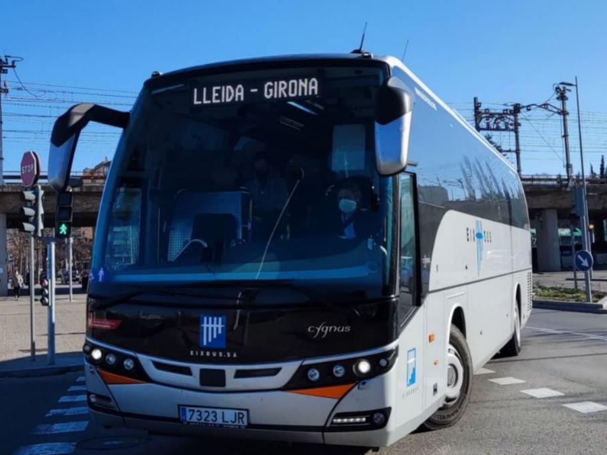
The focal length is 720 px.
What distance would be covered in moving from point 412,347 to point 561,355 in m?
7.93

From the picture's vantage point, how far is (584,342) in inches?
557

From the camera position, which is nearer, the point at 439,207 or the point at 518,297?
the point at 439,207

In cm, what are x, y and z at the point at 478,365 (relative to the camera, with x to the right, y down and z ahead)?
(198, 157, 821)

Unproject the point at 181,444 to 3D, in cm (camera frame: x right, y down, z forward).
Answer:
(-116, 207, 681)

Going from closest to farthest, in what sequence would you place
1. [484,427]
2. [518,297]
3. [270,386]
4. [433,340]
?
[270,386]
[433,340]
[484,427]
[518,297]

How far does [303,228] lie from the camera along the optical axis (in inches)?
201

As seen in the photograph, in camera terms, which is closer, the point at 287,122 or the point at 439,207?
the point at 287,122

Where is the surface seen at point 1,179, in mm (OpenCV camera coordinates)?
(-18036, -2863, 42476)

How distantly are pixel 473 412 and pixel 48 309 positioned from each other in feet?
25.7

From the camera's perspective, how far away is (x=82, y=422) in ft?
26.3

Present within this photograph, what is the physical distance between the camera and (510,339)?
11496mm

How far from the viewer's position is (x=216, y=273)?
16.6 feet

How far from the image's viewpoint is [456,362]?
22.9 feet

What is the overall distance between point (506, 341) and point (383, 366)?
6.51m

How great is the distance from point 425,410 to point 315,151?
7.10 feet

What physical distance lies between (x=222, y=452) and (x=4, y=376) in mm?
7045

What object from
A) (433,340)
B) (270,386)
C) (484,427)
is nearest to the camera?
(270,386)

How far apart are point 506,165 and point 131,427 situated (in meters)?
8.95

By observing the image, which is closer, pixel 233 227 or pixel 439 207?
pixel 233 227

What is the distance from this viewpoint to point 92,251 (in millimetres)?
5573

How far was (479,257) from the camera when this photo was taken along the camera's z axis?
856 centimetres

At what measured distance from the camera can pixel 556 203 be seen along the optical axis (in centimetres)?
5528
